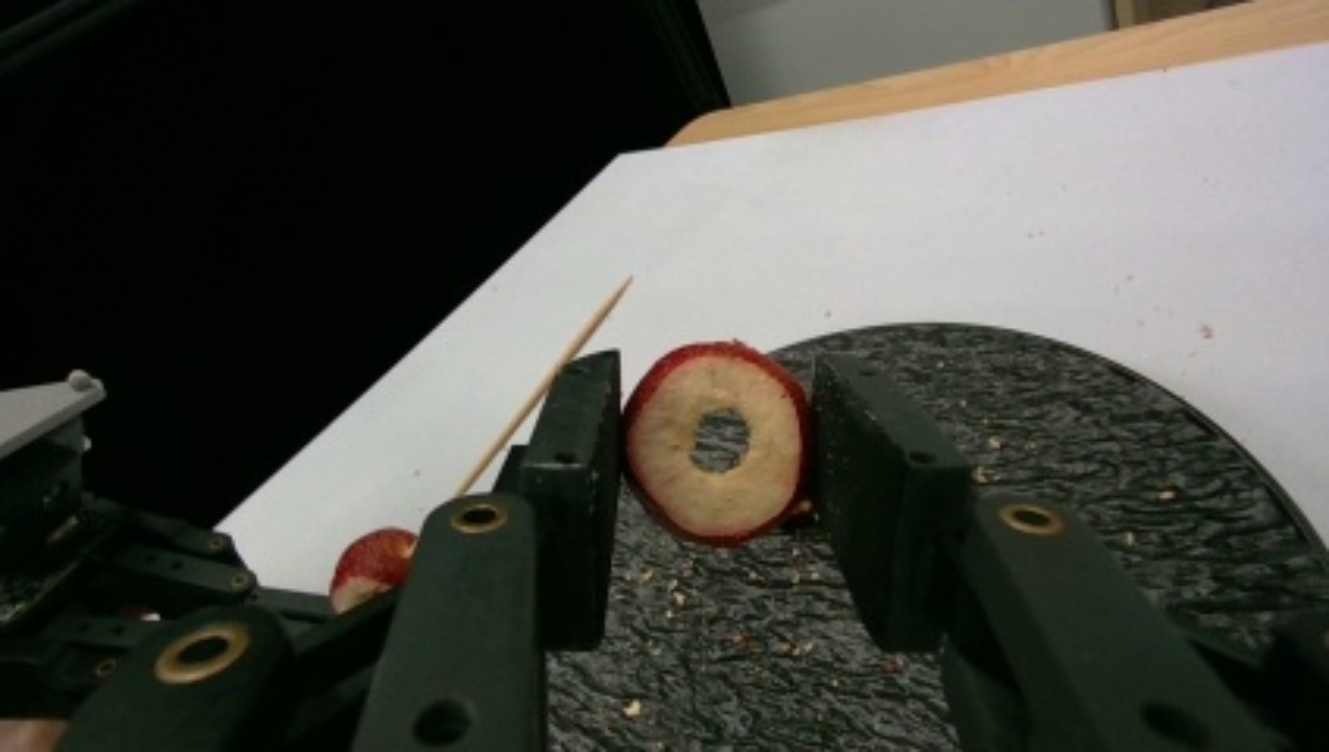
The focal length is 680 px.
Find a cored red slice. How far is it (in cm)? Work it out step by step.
Location: (691, 484)
Edges: (717, 343), (717, 543)
Apparent size = 543 - 343 = 200 px
Physical size ≈ 3.0 cm
Distance from the camera = focal length · physical size / apparent size = 680 · 3.0 / 200 = 10.2 cm
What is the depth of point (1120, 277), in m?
0.228
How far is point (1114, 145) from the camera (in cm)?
28.0
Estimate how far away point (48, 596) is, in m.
0.211
